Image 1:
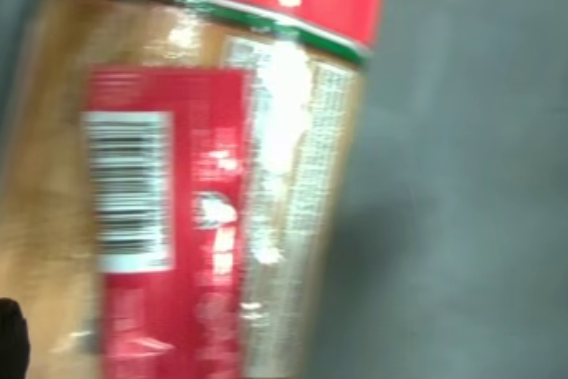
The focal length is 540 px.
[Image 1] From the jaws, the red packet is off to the left as seen in the photo.
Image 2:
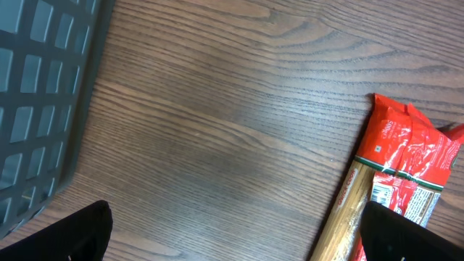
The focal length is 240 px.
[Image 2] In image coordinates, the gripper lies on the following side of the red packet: left.
